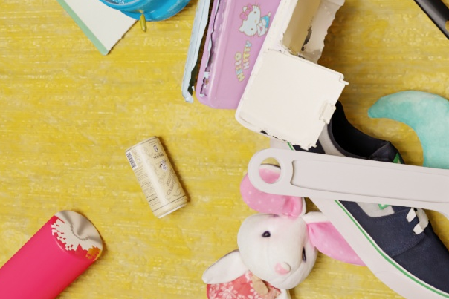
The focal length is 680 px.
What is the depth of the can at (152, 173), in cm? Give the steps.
Edges: (140, 141), (174, 211)
True span ≈ 8.2 cm
Apparent span = √((174 - 140)² + (211 - 141)²) = 78 px
Depth = focal length × true span / apparent span = 680 × 8.2 / 78 = 71.5 cm
